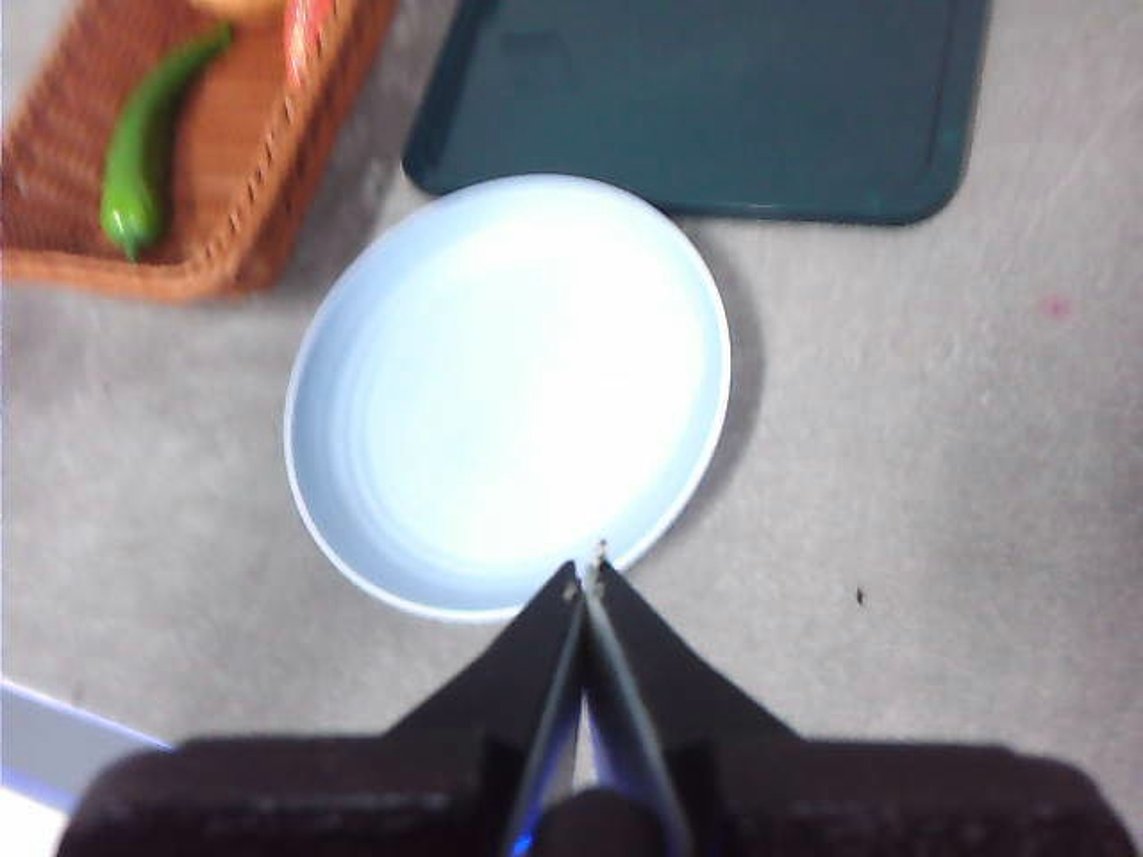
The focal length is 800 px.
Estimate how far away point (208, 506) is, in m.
0.389
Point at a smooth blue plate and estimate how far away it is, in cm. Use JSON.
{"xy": [502, 395], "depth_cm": 36.2}
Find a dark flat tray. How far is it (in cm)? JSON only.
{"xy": [715, 99], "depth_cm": 37.7}
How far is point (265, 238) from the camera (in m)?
0.387
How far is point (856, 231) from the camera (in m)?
0.338
